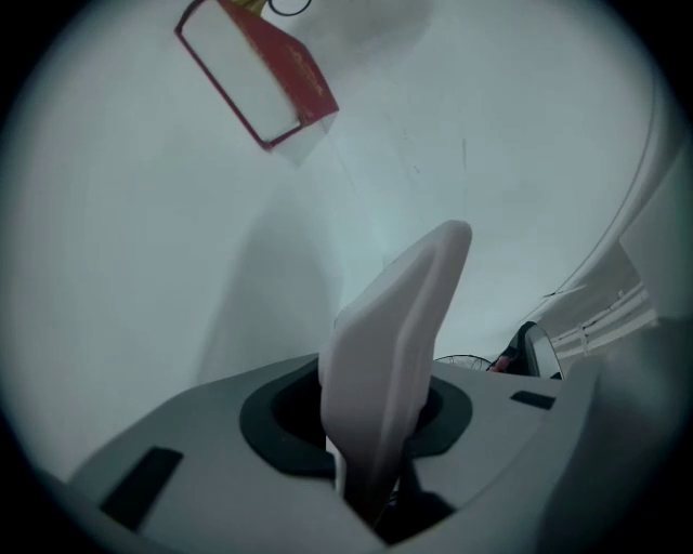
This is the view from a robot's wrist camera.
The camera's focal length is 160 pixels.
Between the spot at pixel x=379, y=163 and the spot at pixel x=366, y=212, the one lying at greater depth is the spot at pixel x=366, y=212.
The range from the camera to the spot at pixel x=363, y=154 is 33.9 centimeters.
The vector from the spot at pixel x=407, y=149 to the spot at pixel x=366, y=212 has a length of 20.9 centimeters.
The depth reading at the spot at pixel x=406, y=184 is 39.4 centimeters.
